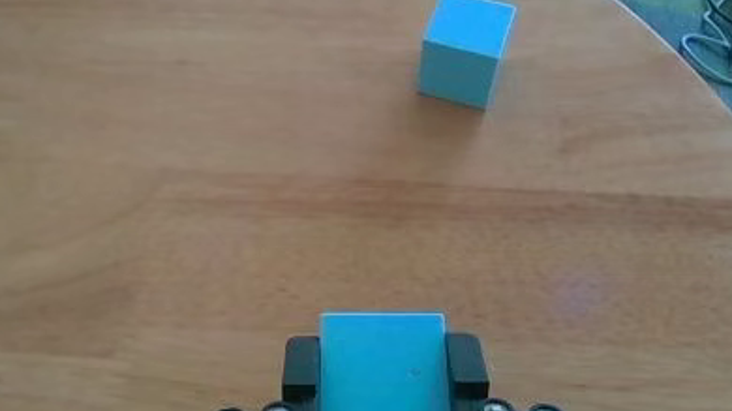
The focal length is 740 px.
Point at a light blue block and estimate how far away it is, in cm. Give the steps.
Position in the image: (468, 27)
Edge pixels: (425, 38), (501, 58)
Size in pixels = sqrt((501 - 425)^2 + (58 - 38)^2) = 79 px
Physical size ≈ 2.9 cm
Distance from the camera = focal length * physical size / size in pixels = 740 * 2.9 / 79 = 27.2 cm
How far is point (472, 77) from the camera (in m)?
0.29
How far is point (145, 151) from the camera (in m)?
0.28
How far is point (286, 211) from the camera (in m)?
0.27
